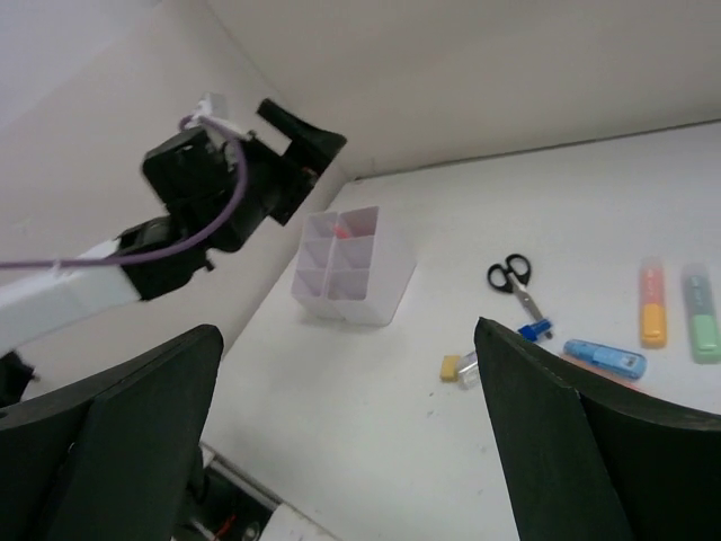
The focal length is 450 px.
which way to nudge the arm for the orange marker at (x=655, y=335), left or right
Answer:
right
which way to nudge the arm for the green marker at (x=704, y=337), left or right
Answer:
right
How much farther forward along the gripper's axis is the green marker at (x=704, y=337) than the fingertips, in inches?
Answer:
~5.8 inches
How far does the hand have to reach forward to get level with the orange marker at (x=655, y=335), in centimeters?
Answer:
~16.6 centimeters
